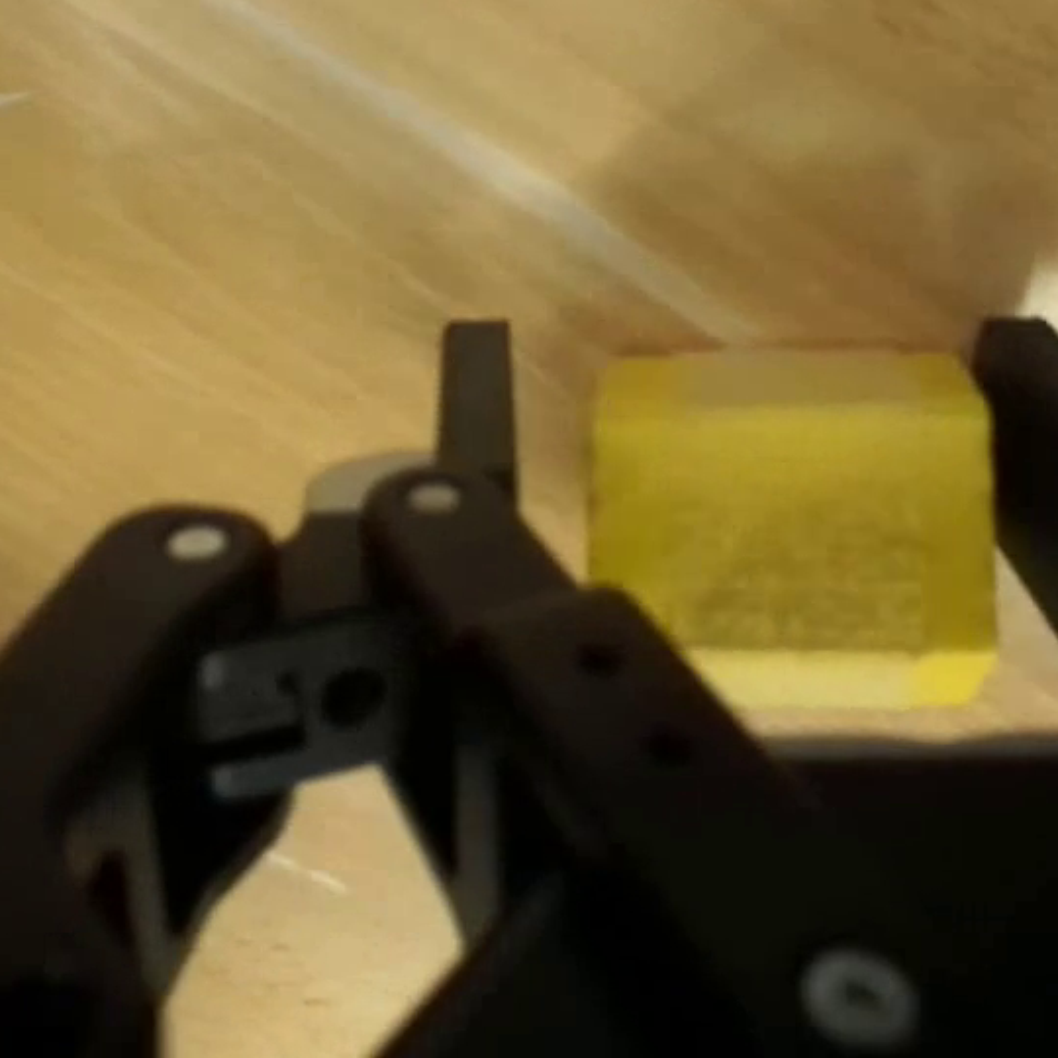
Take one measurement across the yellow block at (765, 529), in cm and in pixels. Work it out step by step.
True span ≈ 3.9 cm
Edge pixels: (590, 532), (991, 526)
Apparent span = √((991 − 590)² + (532 − 526)²) = 401 px
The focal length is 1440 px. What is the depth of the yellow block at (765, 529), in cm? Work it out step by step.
Depth = focal length × true span / apparent span = 1440 × 3.9 / 401 = 14.0 cm
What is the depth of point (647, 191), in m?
0.160
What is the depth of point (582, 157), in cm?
15.8
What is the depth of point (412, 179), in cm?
16.3
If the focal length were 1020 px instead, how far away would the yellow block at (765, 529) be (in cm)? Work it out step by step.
Depth = focal length × true span / apparent span = 1020 × 3.9 / 401 = 9.9 cm
